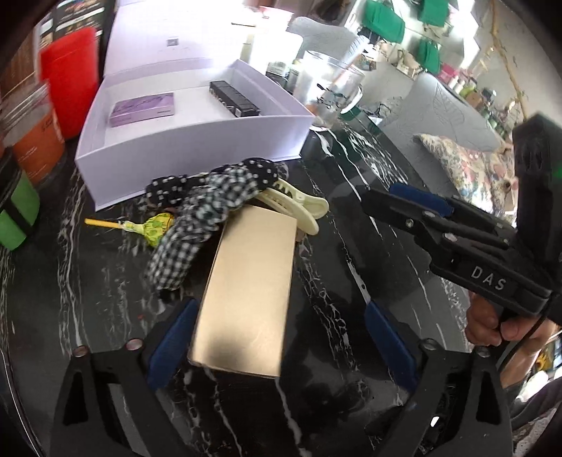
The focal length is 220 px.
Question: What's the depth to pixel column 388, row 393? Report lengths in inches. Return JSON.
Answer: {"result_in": 5.0}

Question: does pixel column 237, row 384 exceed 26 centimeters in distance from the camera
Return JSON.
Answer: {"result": false}

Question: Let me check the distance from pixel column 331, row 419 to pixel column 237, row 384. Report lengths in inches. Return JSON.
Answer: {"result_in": 2.9}

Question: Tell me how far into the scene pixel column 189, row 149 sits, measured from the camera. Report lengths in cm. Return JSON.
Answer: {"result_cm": 15.3}

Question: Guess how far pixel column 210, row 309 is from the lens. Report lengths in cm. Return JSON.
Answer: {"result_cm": 9.9}

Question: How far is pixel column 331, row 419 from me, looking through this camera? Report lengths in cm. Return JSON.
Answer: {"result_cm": 11.0}

